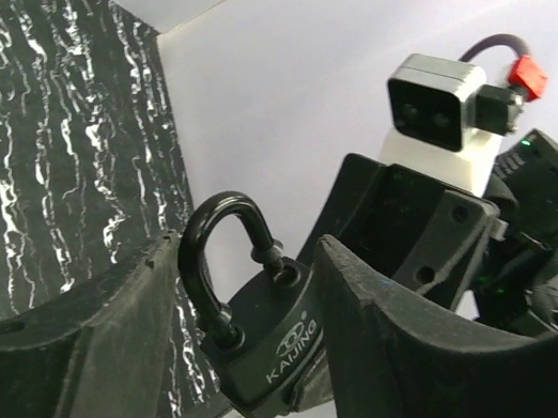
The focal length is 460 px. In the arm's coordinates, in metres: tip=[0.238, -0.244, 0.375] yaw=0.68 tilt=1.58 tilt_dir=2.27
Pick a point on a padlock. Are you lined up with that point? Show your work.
Padlock: pixel (261, 344)
Going straight down, the gripper lands at: (205, 256)
Gap right in the picture ≈ 0.044 m
Gap up in the picture ≈ -0.014 m
Picture right, in the arm's axes = (cos(yaw), sin(yaw)) = (cos(0.68), sin(0.68)) = (0.778, 0.629)
Picture up, in the arm's axes = (-sin(yaw), cos(yaw)) = (-0.629, 0.778)
Move = gap right * picture right + gap up * picture up = 0.044 * (0.778, 0.629) + (-0.014) * (-0.629, 0.778) = (0.043, 0.017) m
Target = tip + move = (0.238, -0.244) + (0.043, 0.017) = (0.281, -0.227) m
Length of the move = sqrt(0.043^2 + 0.017^2) = 0.046 m
Lined up (within 0.02 m)? 0.046 >= 0.02, so no
